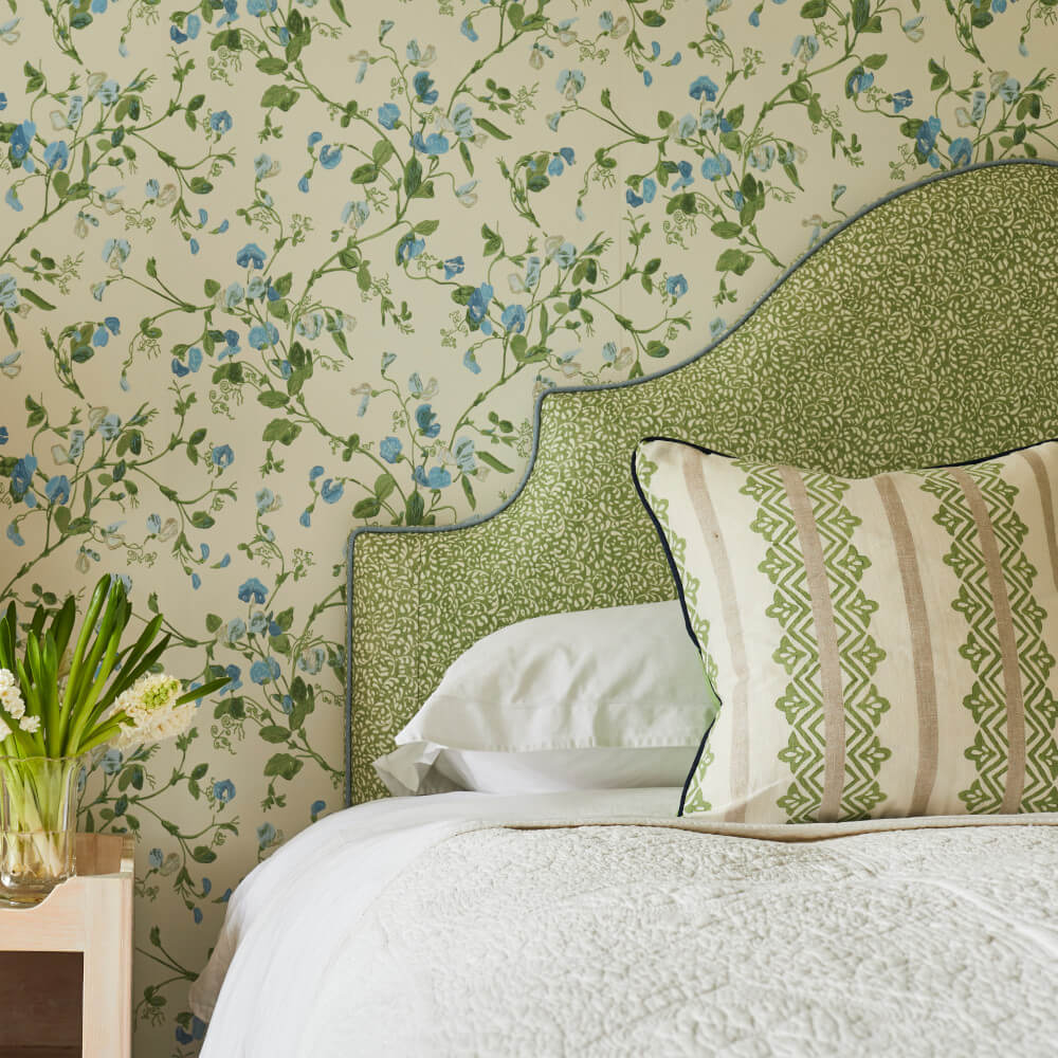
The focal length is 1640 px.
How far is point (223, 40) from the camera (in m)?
2.366
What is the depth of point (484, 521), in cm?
236.4
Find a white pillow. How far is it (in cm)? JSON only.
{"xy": [562, 709], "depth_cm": 201.3}
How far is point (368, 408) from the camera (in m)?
2.394
